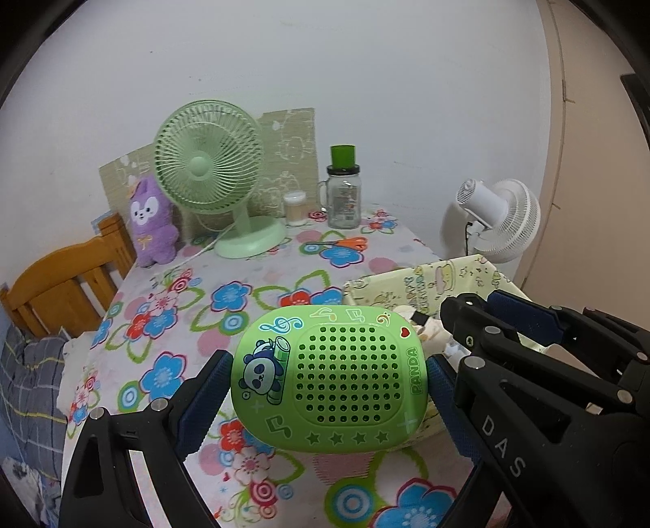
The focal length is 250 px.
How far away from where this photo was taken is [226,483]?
0.564 ft

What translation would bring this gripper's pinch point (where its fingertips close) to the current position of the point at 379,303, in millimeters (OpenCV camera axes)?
(57, -13, 138)

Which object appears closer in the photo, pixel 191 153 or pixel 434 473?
pixel 434 473

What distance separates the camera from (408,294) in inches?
10.76

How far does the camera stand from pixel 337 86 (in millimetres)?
472

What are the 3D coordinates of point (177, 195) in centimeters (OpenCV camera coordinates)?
(-27.2, -15.9, 37.4)

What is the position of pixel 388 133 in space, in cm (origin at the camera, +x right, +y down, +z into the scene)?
(16.6, -41.0, 57.6)

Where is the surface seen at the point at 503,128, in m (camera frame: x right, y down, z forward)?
(0.647, -0.572, 0.617)

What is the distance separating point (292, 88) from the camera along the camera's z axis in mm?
454

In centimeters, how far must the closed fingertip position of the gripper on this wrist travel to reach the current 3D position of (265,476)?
17.0

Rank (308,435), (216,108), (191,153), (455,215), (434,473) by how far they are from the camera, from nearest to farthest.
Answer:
1. (308,435)
2. (434,473)
3. (216,108)
4. (191,153)
5. (455,215)

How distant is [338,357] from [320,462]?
0.163 metres

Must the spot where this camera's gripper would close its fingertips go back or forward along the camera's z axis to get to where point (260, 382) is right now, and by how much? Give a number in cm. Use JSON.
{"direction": "back", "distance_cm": 2.9}

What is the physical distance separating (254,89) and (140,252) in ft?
1.538

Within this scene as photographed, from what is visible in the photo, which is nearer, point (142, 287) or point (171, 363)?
point (171, 363)

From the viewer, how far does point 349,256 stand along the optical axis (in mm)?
464

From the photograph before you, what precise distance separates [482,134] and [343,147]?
571mm

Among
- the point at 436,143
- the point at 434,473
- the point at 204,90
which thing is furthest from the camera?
the point at 436,143

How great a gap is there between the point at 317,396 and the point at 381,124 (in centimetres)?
67.6

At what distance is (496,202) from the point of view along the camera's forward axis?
1.904 feet

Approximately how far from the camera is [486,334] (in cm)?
7.9

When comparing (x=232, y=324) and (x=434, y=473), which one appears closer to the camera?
(x=434, y=473)

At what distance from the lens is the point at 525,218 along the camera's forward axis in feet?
1.677

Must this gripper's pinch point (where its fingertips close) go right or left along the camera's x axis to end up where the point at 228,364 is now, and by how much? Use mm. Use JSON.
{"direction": "left", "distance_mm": 45}

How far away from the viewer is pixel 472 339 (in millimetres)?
98

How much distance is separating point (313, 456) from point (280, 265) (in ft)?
1.099

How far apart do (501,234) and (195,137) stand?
777 mm
